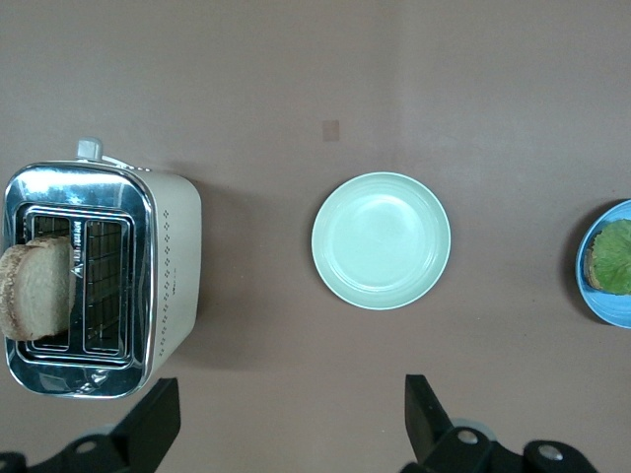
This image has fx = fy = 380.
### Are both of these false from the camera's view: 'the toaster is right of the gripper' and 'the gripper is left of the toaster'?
yes

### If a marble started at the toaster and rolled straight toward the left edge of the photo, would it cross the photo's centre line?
no

